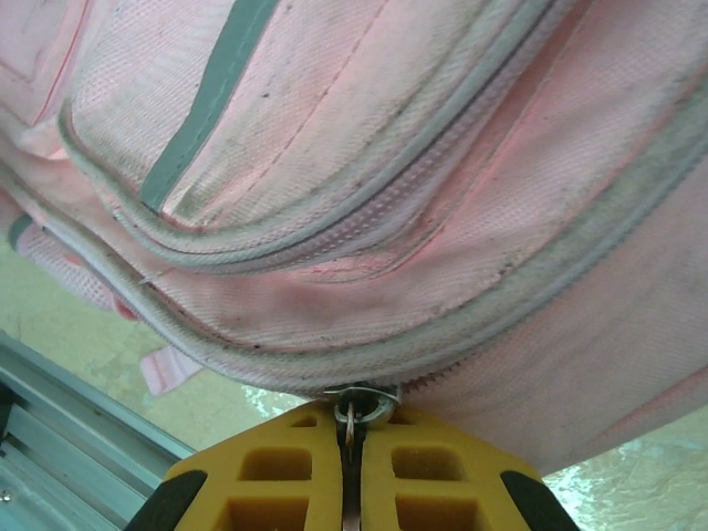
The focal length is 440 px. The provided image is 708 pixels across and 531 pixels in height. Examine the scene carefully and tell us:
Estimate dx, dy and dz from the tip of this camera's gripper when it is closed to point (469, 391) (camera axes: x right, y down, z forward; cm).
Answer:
(2.6, -0.4, 0.6)

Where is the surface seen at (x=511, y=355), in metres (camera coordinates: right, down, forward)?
(0.036, 0.021, 0.097)

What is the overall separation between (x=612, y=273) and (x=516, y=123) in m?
0.039

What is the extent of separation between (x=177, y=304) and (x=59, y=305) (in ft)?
0.842

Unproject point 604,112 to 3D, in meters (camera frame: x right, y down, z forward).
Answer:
(0.050, -0.030, 0.085)

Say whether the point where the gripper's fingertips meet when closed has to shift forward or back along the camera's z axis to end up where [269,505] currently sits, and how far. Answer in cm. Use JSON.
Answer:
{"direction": "back", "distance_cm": 3.5}

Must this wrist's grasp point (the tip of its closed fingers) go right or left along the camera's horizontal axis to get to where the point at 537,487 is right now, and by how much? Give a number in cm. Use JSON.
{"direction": "right", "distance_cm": 2.5}

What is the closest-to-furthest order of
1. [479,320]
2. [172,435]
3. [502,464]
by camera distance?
[502,464], [479,320], [172,435]

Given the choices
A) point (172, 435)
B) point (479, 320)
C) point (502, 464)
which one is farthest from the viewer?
point (172, 435)

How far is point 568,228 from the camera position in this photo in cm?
8.3

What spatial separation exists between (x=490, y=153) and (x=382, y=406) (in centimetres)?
5.9

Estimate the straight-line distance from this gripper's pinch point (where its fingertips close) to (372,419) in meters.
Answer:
0.017

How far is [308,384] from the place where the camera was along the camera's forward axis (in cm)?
9.3

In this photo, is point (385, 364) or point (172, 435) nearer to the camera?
point (385, 364)

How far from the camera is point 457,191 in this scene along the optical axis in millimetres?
96

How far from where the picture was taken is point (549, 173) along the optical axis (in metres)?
0.087

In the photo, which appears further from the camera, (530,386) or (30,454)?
(30,454)

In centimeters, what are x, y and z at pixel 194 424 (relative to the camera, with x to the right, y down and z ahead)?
(-9.4, 9.7, 25.9)

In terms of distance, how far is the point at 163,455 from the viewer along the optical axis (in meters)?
0.269

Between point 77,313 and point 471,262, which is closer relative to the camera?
point 471,262

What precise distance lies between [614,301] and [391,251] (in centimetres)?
5.1

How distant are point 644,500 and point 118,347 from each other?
11.61 inches

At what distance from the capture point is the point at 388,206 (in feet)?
0.306

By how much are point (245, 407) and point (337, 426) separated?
18.6cm

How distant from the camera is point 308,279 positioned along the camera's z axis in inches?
4.13

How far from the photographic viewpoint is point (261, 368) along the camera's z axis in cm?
9.8

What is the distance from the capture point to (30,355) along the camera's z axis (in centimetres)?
31.8
